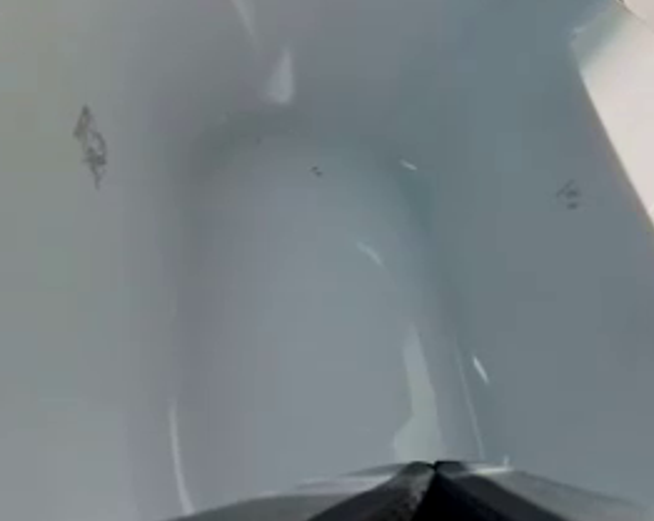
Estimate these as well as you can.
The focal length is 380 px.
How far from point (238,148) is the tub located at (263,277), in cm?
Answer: 27.5 centimetres
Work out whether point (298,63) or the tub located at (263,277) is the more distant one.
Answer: point (298,63)
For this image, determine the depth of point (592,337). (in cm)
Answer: 33.8 centimetres
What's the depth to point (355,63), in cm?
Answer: 63.6 centimetres
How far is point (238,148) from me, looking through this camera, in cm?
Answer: 66.6 centimetres
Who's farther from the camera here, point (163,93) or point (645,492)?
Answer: point (163,93)
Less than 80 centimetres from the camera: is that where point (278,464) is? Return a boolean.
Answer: true
